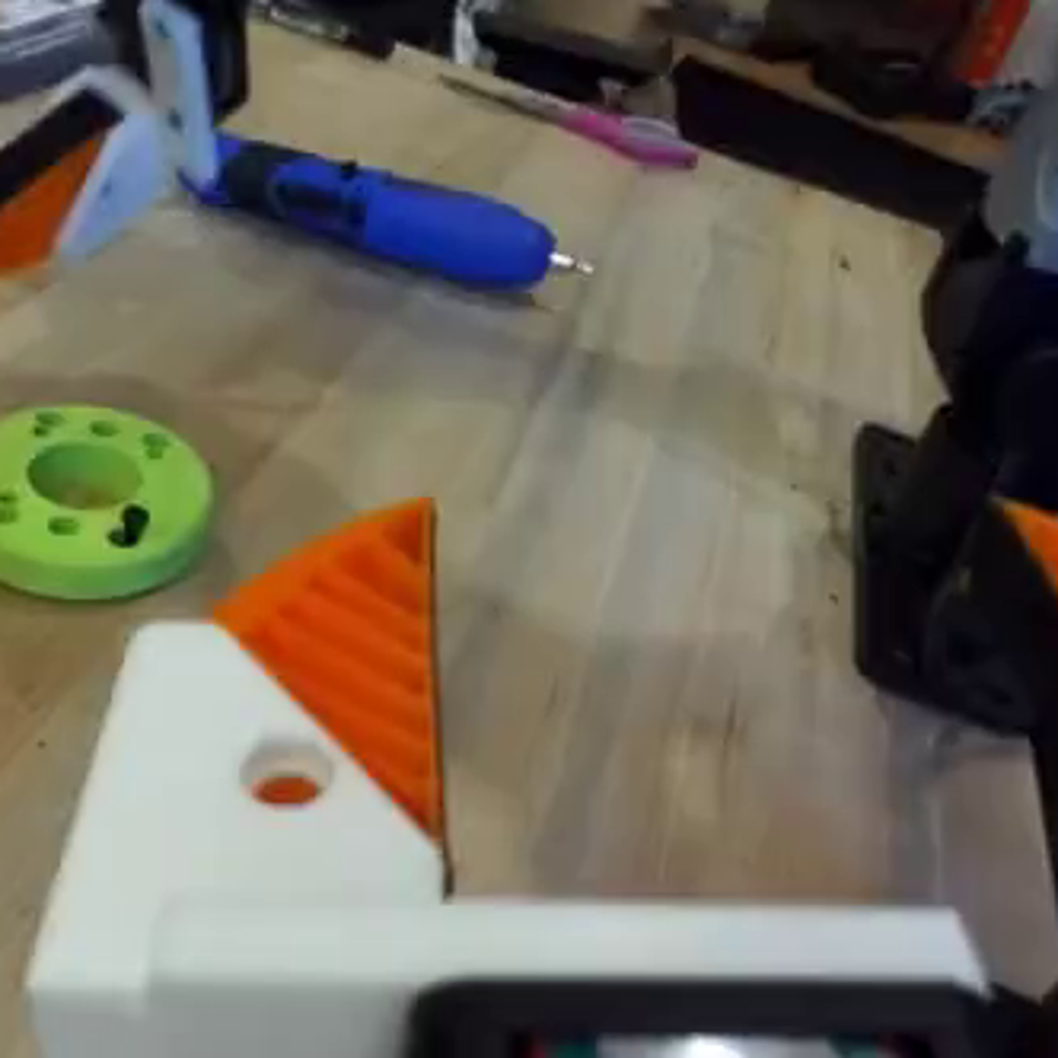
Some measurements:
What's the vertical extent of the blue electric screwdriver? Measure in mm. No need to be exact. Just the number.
41
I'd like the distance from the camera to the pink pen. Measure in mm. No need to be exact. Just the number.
879
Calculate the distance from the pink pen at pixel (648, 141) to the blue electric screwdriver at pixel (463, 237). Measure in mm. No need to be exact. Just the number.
337
